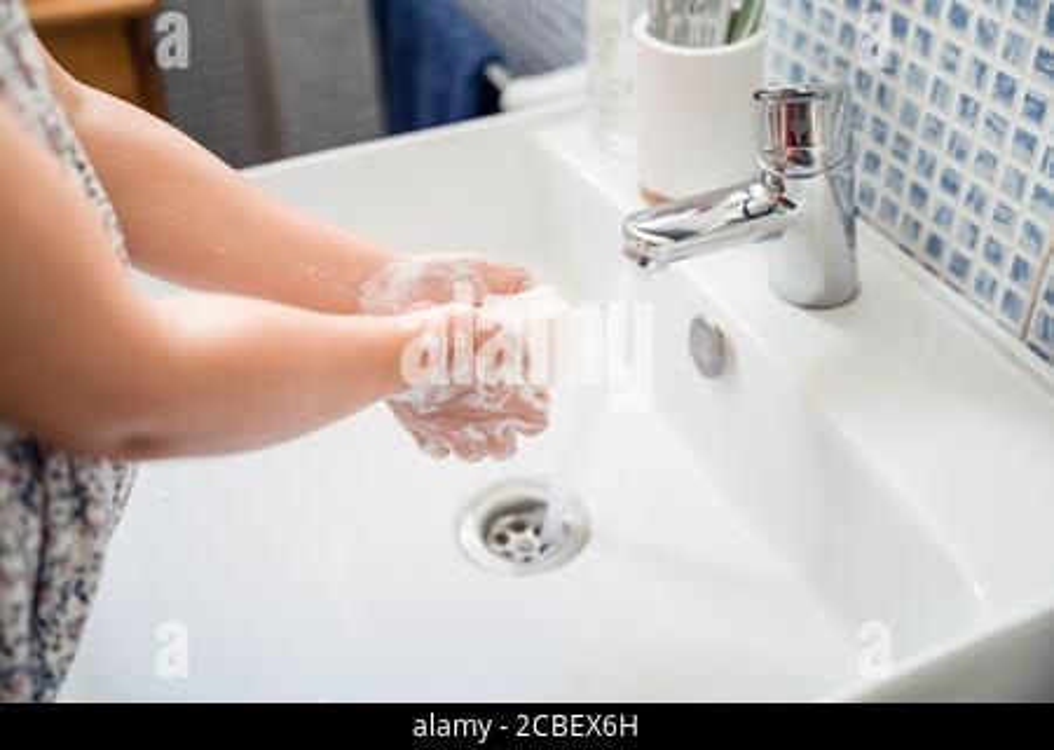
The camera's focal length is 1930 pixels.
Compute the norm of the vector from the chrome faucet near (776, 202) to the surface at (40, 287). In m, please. 0.462
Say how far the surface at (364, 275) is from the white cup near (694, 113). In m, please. 0.237
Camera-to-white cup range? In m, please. 1.147
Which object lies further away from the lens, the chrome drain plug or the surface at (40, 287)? chrome drain plug
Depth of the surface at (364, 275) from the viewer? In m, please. 1.045
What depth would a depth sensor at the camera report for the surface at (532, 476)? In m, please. 1.198
